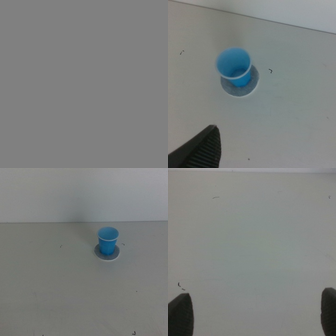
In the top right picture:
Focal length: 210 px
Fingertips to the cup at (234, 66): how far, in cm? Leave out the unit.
37.6
